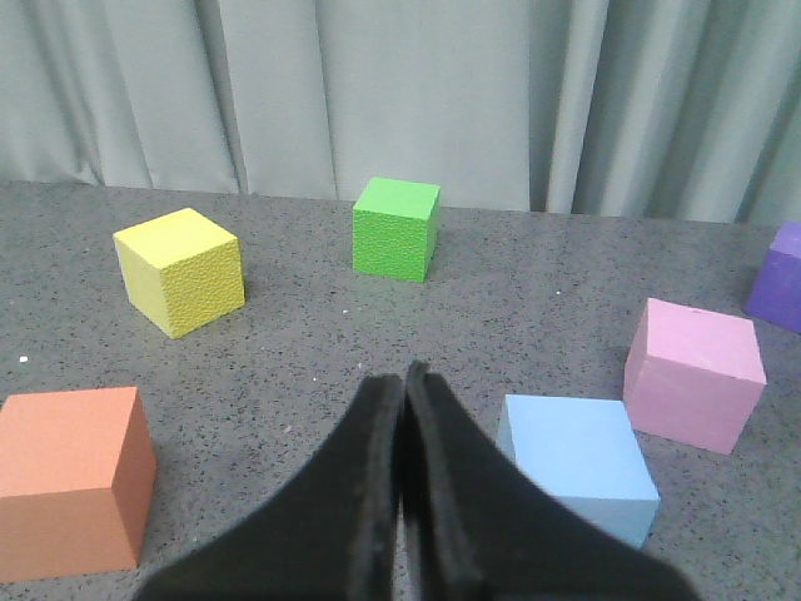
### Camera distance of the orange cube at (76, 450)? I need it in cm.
That's 27.8 cm.

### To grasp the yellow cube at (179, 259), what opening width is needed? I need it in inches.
Maybe 3.4 in.

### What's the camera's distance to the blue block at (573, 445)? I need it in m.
Depth: 0.296 m.

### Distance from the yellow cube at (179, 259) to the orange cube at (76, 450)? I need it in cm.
The distance is about 15.9 cm.

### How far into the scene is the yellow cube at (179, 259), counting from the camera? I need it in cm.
About 41.0 cm from the camera.

